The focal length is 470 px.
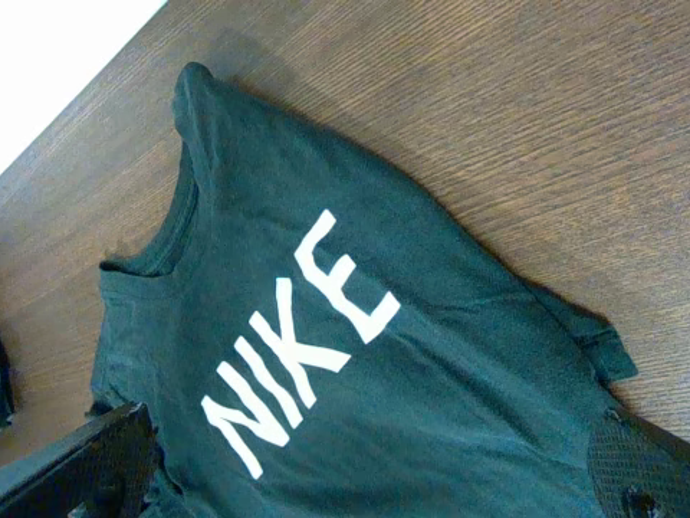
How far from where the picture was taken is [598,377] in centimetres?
23.3

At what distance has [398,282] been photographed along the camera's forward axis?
283 millimetres

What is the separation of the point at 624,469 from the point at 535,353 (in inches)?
6.42

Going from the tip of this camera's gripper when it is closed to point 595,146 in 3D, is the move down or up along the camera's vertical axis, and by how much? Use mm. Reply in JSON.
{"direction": "up", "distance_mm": 90}

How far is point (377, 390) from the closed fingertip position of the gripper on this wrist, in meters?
0.222

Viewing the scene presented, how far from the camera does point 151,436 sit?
0.315ft

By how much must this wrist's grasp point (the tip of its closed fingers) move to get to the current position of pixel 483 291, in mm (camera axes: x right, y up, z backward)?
(71, 17, -156)

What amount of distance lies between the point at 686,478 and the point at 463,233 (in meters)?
0.200

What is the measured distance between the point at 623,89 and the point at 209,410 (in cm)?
38.5

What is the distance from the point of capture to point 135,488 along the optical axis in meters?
0.090

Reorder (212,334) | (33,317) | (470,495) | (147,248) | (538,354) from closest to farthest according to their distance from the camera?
(538,354) → (470,495) → (212,334) → (147,248) → (33,317)

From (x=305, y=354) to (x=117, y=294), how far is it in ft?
0.733

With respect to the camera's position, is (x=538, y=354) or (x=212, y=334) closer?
(x=538, y=354)

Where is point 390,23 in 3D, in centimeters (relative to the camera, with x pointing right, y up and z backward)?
(2.7, 13.9, -27.2)

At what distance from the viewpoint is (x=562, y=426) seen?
0.782 feet

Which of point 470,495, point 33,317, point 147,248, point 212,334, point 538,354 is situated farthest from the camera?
point 33,317

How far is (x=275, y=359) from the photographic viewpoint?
0.357m

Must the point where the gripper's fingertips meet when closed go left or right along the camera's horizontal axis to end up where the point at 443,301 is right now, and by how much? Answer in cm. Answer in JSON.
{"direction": "right", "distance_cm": 5.2}

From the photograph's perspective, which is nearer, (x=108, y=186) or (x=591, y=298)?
(x=591, y=298)

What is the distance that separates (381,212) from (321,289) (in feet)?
0.240

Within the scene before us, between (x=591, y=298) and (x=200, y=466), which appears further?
(x=200, y=466)

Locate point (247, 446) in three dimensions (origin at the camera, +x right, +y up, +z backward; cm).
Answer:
(-8.0, -15.6, -39.3)

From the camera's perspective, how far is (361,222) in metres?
0.291

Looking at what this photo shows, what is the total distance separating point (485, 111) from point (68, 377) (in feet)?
1.790

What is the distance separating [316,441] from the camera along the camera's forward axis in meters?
0.349

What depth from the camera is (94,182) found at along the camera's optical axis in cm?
46.4

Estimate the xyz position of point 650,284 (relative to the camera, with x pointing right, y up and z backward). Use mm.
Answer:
(150, -12, -219)
